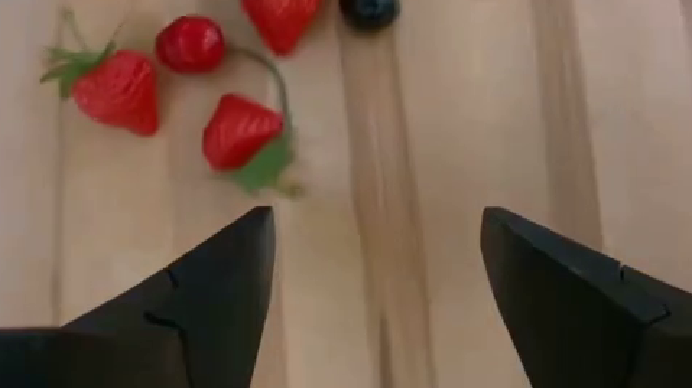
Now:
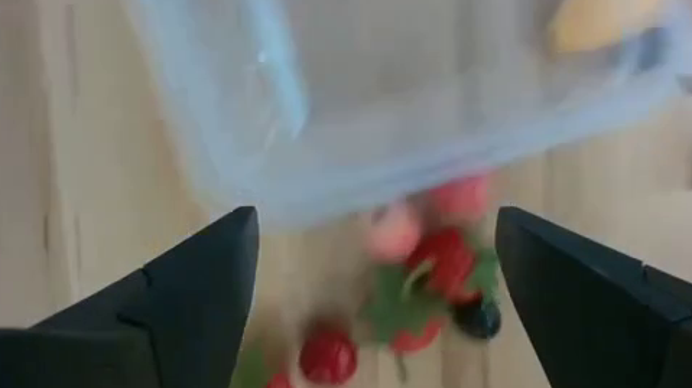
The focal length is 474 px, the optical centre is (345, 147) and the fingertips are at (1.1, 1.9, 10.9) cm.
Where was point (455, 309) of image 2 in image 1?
out of view
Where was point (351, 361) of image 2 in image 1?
[218, 43]
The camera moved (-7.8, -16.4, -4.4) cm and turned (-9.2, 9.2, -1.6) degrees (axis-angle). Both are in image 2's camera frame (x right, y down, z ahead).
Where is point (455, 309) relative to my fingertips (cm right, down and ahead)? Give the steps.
Match in image 1: out of view, so can't triangulate
Depth by eye ≈ 21.4 cm
Right of the camera = (x - centre x) × depth / focal length = (455 - 345) × 21.4 / 474 = 5.0 cm
Down from the camera = (y - centre y) × depth / focal length = (309 - 147) × 21.4 / 474 = 7.3 cm
From the fingertips = (right, down, depth) - fingertips = (5.0, 7.3, 21.4) - (1.1, 1.9, 10.9) = (3.9, 5.4, 10.5) cm
Would closing now pinch that exact spot? no
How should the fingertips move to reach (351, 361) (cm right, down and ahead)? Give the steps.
Match in image 1: (218, 43)
Lens distortion: small
With the camera's turn undone = (218, 43) rotated by (9.2, -9.2, 1.6) degrees = (127, -55)
Parallax in y = -55 - 361 = -416 px
Pixels from centre = -55 - 147 = -202 px
Depth = (focal length × move down - pixels from centre × move ahead) / parallax = (474 × (-16.4) - (-202) × (-4.4)) / (-416) = (-7773.6 - 888.8) / (-416) = -8662.4 / (-416) = 20.8 cm
Right of the camera = (x - centre x) × depth / focal length = (351 - 345) × 20.8 / 474 = 0.3 cm
Down from the camera = (y - centre y) × depth / focal length = (361 - 147) × 20.8 / 474 = 9.4 cm
From the fingertips = (right, down, depth) - fingertips = (0.3, 9.4, 20.8) - (1.1, 1.9, 10.9) = (-0.8, 7.5, 9.9) cm
Would closing now pinch that exact spot? no
